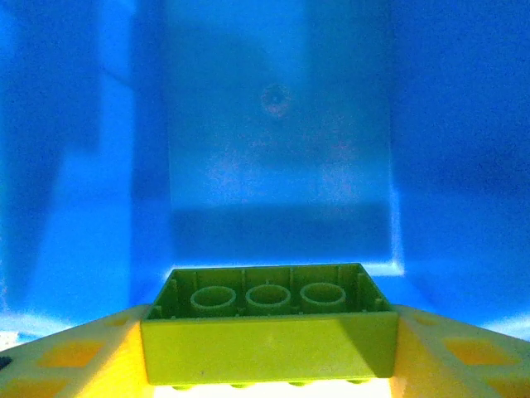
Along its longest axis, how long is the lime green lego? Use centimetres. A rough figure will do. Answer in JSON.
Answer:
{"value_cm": 6}
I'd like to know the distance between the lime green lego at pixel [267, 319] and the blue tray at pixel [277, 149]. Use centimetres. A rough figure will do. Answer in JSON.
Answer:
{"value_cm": 12}
